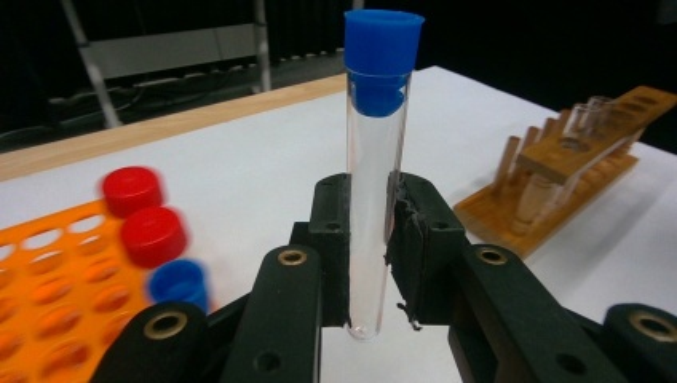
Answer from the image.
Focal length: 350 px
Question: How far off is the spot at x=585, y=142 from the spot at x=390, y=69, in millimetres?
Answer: It comes to 258 mm.

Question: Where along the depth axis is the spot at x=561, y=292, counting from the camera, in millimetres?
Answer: It's about 250 mm away.

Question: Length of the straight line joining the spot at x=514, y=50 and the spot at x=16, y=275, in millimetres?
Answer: Roughly 1130 mm.

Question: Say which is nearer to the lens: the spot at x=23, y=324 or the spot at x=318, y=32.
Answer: The spot at x=23, y=324 is closer to the camera.

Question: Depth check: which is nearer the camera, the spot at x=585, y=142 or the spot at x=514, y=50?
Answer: The spot at x=585, y=142 is in front.

